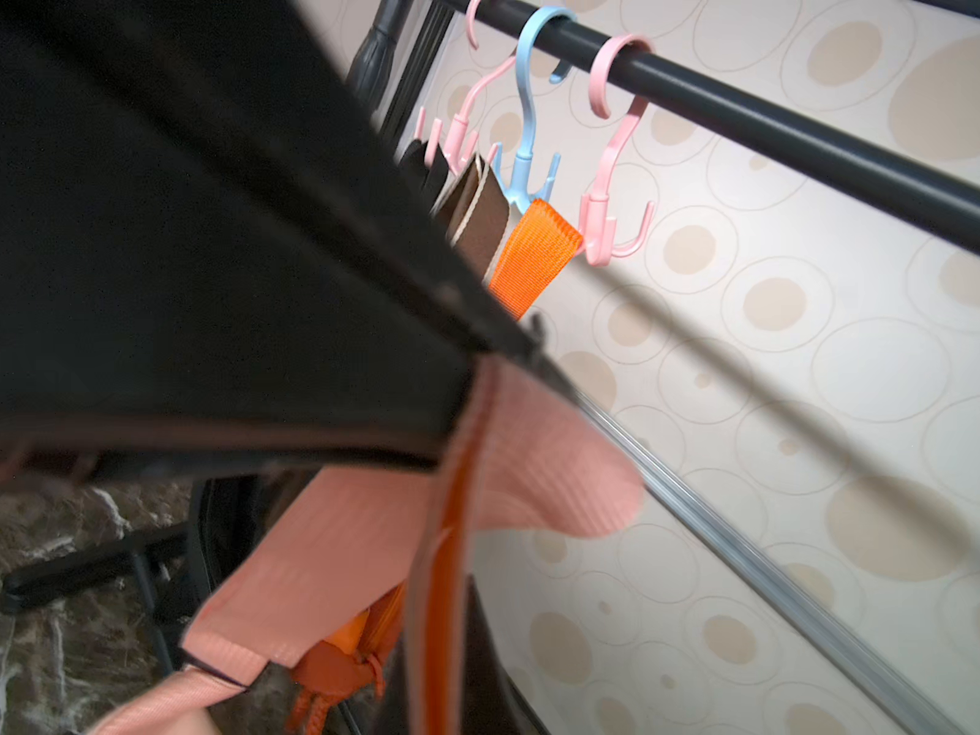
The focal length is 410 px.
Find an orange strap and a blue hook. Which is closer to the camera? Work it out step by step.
Orange strap: at (542, 243), depth ≈ 25.6 cm
Blue hook: at (518, 195), depth ≈ 30.6 cm
Compare the depths: 25.6 < 30.6
Answer: orange strap
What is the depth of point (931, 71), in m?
0.402
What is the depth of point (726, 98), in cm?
19.8
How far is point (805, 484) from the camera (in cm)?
47.7
